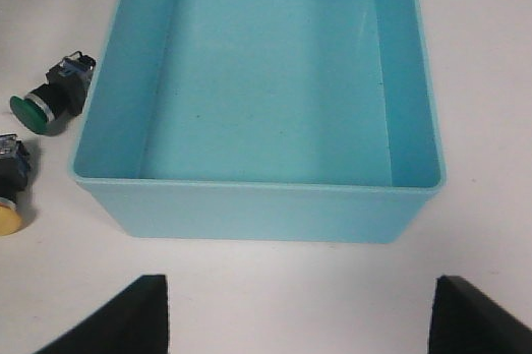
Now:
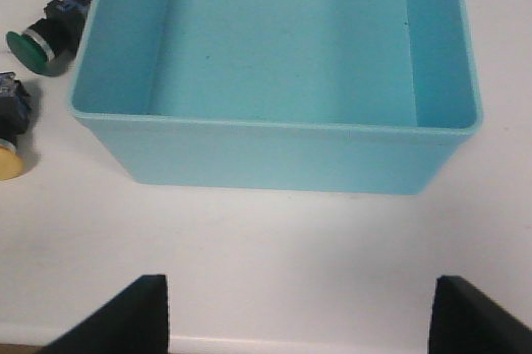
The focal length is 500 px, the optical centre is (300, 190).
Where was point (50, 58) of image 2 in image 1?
[50, 119]
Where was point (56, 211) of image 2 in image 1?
[53, 264]
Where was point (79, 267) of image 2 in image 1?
[75, 318]
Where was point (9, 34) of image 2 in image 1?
[13, 98]
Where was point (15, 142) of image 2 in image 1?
[15, 200]
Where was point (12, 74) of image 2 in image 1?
[14, 136]
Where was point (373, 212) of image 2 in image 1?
[353, 261]
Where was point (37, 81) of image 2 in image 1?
[36, 141]
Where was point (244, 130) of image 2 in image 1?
[232, 191]
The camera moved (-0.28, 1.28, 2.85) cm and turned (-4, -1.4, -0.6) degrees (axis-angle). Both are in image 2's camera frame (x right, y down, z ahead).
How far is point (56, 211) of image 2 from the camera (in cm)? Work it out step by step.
In image 1: (53, 264)
Lens distortion: small
Without the rotation = (53, 264) rotated by (4, 1.4, 0.6) degrees = (69, 226)
Shift in y = 226 - 211 = 15 px
Pixels from centre = 226 - 190 = 36 px
Depth = (focal length * move down - pixels from centre * move ahead) / shift = (500 * 1.28 - 36 * 2.85) / 15 = (640 - 102.6) / 15 = 537.4 / 15 = 35.8 cm
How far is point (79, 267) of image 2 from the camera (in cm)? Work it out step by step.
In image 1: (75, 318)
Lens distortion: small
Without the rotation = (75, 318) rotated by (4, 1.4, 0.6) degrees = (92, 278)
Shift in x = 92 - 79 = 13 px
Pixels from centre = 92 - 300 = -208 px
Depth = (focal length * move right - pixels from centre * move ahead) / shift = (500 * (-0.28) - (-208) * 2.85) / 13 = (-140 - (-592.8)) / 13 = 452.8 / 13 = 34.8 cm
